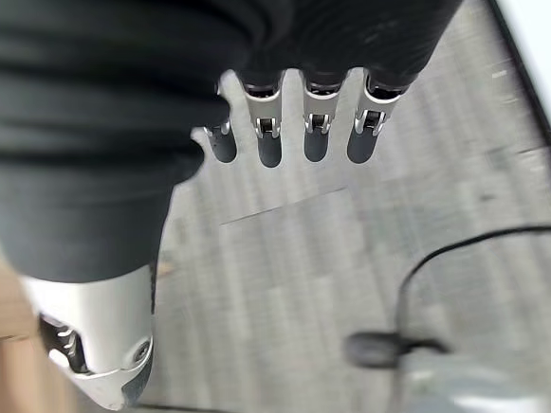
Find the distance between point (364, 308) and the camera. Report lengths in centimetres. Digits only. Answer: 60.0
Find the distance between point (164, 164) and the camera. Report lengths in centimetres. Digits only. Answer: 6.1
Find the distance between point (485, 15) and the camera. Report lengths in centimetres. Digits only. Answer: 64.1
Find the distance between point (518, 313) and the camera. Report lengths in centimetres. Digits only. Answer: 53.6
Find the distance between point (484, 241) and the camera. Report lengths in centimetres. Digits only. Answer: 57.1
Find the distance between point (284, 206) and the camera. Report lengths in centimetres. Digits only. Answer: 68.4
